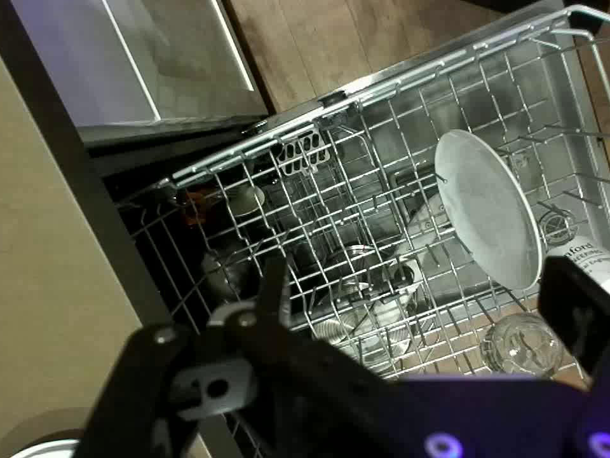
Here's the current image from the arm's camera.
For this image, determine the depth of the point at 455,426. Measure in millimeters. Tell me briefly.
Along the camera's viewing axis, the point at 455,426 is 73 millimeters out.
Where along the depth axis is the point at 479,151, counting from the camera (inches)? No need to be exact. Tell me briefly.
Relative to the camera, the point at 479,151 sits at a depth of 19 inches.
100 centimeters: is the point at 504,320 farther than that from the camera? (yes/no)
no
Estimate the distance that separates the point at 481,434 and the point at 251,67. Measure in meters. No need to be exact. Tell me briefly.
Taking depth into account, the point at 481,434 and the point at 251,67 are 1.21 meters apart.
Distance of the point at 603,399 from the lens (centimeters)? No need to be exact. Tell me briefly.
The depth of the point at 603,399 is 8 centimeters.
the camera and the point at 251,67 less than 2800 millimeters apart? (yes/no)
yes
